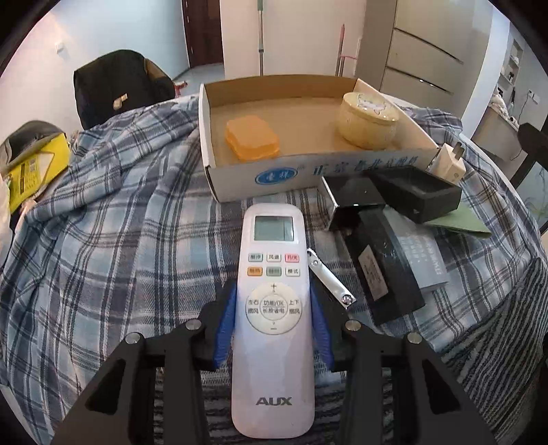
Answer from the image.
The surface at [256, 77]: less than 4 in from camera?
no
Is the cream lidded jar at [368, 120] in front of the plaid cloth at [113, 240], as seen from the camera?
no
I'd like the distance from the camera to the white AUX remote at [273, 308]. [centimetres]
Depth: 10.2 cm.
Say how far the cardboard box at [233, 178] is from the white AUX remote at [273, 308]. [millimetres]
My estimate is 89 mm.
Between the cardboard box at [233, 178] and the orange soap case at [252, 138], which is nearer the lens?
The cardboard box, I think.
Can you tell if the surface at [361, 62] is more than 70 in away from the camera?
no
